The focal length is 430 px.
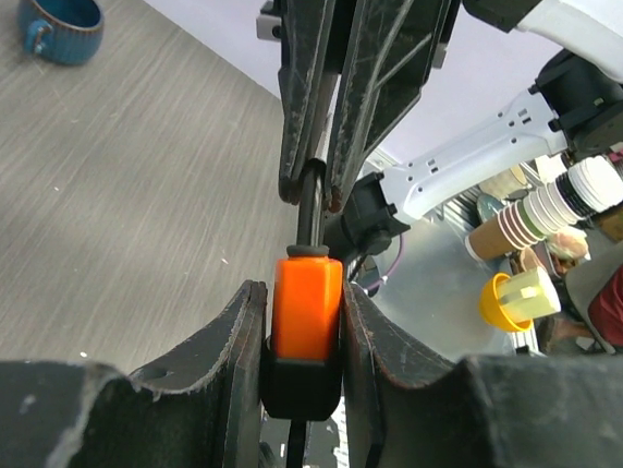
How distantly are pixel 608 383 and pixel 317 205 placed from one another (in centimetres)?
9.8

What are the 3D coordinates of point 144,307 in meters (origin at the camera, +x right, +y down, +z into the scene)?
(-0.170, 0.074, 0.434)

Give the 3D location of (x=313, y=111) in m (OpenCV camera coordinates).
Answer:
(0.000, -0.035, 0.122)

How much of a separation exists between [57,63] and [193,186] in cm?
21.2

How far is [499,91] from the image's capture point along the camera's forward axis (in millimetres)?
742

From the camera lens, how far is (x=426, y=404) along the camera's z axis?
0.152ft

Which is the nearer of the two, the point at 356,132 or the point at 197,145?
the point at 356,132

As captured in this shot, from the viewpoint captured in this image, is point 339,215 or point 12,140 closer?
point 12,140

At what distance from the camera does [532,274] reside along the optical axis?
0.735m

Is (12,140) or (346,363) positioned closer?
(346,363)

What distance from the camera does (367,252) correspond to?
568 mm

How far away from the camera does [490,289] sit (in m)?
0.777

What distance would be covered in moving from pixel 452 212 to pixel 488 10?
707 millimetres

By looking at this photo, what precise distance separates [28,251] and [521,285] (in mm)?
709

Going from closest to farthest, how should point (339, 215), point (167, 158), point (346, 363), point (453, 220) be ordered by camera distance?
point (346, 363) → point (167, 158) → point (339, 215) → point (453, 220)

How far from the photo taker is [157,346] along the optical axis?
16.67 inches

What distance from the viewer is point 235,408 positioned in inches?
2.83

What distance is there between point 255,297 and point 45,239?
373 mm

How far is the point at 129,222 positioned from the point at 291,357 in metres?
0.405

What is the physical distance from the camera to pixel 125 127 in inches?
20.61

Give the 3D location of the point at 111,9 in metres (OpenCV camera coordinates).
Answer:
(-0.284, -0.319, 0.602)

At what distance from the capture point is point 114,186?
1.564 ft

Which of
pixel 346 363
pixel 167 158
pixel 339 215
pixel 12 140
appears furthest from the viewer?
pixel 339 215
